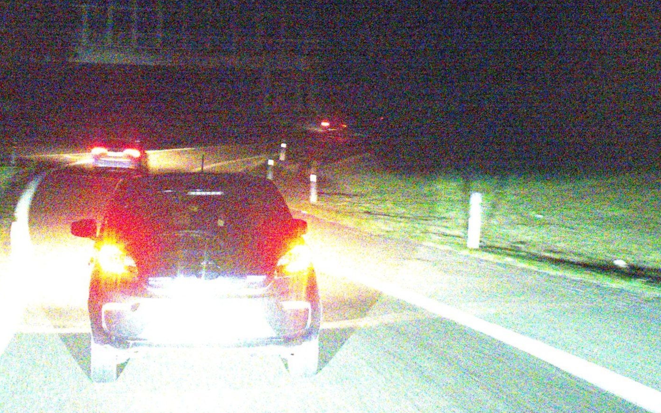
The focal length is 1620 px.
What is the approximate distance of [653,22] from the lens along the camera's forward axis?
54792mm

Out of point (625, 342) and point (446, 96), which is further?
point (446, 96)

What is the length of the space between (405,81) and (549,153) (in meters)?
5.48

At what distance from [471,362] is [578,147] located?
132 ft

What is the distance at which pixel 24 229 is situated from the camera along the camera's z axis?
31836 mm

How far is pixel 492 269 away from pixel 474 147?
28.4 metres

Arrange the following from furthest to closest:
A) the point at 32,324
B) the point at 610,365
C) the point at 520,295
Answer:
the point at 520,295
the point at 32,324
the point at 610,365

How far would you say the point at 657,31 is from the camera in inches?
1798

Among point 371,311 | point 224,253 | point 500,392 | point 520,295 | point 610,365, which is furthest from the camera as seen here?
point 520,295

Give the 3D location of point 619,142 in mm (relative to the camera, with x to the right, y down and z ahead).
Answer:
(8761, -1916, 48935)

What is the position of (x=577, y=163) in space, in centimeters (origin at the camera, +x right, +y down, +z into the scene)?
(762, -132, 4977)

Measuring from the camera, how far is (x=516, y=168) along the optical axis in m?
51.5

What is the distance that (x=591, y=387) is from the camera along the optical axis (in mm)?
11163

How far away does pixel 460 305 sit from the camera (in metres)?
17.6

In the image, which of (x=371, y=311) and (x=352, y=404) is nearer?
(x=352, y=404)

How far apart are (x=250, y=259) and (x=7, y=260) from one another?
13.9 metres

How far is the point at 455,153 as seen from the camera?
56123 mm

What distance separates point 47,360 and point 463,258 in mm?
14330

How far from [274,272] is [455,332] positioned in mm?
4827

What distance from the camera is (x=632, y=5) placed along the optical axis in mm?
45511

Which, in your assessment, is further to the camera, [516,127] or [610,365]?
[516,127]

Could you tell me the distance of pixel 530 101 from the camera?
49.2 metres

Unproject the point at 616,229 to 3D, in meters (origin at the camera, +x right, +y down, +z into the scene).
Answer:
(6.02, 0.48, 33.95)
